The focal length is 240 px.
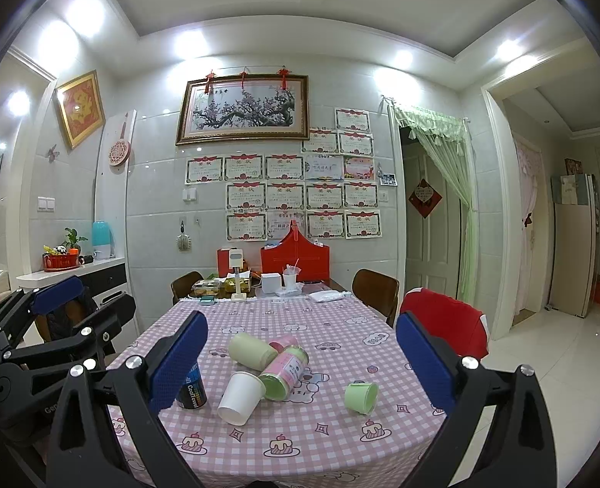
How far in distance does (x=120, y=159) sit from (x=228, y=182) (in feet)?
3.064

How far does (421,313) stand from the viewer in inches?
31.79

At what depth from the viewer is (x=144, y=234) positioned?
4.891ft

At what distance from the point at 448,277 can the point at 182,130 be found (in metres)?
2.790

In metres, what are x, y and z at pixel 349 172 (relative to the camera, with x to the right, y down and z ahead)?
(0.362, -0.521, 1.658)

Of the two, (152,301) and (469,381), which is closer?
(469,381)

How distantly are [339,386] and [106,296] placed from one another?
1.567m

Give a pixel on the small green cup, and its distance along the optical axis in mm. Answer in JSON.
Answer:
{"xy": [361, 397], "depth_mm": 335}

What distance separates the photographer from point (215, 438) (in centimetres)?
27.6

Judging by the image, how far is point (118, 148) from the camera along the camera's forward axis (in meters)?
1.339

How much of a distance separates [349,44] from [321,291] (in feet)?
6.279

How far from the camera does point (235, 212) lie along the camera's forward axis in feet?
5.153

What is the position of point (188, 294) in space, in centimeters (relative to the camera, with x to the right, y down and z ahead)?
(-57.7, 26.1, 112.1)

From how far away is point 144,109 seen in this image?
1.409 meters

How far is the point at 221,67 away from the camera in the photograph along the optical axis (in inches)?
57.90

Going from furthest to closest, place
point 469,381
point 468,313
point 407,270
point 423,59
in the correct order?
point 407,270 → point 423,59 → point 468,313 → point 469,381

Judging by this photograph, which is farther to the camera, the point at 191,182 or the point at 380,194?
the point at 380,194

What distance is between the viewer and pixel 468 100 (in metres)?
1.677
